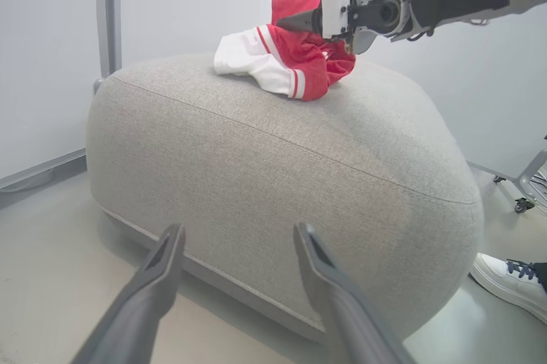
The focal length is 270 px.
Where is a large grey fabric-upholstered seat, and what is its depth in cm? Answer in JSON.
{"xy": [277, 183], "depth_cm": 30.1}
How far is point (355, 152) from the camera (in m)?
0.287
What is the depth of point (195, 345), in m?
0.421
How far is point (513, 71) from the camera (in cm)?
98.0
